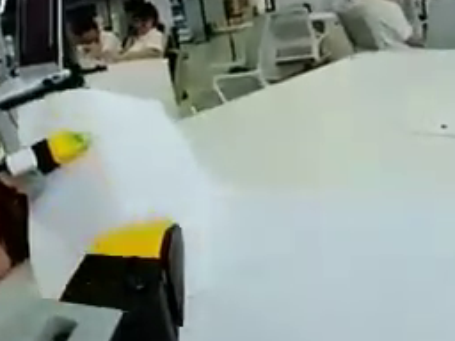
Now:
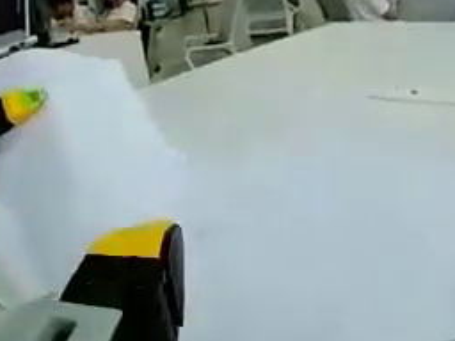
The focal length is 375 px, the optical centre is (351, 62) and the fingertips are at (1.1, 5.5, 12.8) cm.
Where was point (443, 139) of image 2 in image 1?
out of view
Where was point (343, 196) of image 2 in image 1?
[379, 230]
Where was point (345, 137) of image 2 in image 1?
[379, 173]
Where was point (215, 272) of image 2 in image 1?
[252, 301]
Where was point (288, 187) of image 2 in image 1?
[327, 222]
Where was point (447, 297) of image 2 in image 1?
out of view
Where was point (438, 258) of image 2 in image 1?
out of view
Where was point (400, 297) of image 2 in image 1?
[429, 324]
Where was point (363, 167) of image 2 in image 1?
[397, 202]
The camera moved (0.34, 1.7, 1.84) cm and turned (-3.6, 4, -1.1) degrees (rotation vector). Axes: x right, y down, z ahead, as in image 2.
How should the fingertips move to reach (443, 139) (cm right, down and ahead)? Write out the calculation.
Same point in image 1: out of view, so can't triangulate
Depth ≈ 35.8 cm
Right of the camera ≈ 9.1 cm
Down from the camera ≈ 7.6 cm
Offset = (right, down, depth) - fingertips = (9.1, 7.6, 35.8) - (1.1, 5.5, 12.8) = (8.0, 2.1, 23.0) cm
Between the fingers? no
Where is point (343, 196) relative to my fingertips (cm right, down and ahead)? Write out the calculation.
Same point in image 1: (379, 230)
Lens distortion: too large to triangulate
Depth ≈ 28.3 cm
Right of the camera ≈ -0.6 cm
Down from the camera ≈ 10.6 cm
Offset = (right, down, depth) - fingertips = (-0.6, 10.6, 28.3) - (1.1, 5.5, 12.8) = (-1.7, 5.1, 15.5) cm
Between the fingers? no
